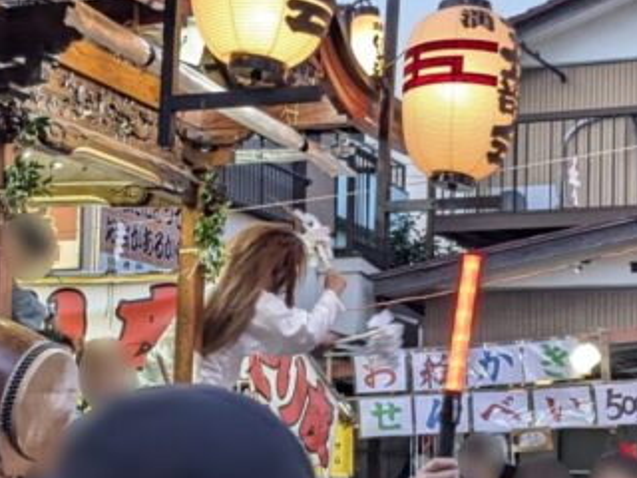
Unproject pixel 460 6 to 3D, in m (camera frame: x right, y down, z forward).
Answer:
(1.03, -1.70, 10.88)

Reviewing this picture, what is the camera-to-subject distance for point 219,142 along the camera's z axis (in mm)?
10188

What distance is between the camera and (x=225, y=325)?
29.7 feet

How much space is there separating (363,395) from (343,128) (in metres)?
6.20

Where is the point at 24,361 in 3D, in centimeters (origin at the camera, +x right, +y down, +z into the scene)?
(-117, 49, 562)

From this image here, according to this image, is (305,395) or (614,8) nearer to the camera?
(305,395)

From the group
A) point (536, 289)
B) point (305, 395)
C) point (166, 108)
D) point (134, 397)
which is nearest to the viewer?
point (134, 397)

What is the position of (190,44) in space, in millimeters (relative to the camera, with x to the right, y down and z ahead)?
(-861, -1287, 9593)

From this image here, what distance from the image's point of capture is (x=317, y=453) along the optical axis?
14731mm

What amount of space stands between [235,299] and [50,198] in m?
1.61

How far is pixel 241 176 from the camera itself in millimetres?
25134

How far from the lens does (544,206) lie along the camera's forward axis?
2370cm

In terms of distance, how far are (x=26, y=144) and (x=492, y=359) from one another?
30.2 feet

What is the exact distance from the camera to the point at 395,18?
45.4 ft

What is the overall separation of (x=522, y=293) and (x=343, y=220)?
4963 millimetres

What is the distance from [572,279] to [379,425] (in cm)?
588

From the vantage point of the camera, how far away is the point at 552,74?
23.8 meters

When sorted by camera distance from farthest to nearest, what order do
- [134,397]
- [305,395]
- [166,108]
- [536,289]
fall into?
1. [536,289]
2. [305,395]
3. [166,108]
4. [134,397]

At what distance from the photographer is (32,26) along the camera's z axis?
26.2 ft

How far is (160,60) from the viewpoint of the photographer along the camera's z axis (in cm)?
909

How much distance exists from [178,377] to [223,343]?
374 mm

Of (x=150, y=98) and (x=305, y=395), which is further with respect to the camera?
(x=305, y=395)

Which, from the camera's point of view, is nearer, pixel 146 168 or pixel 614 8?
pixel 146 168
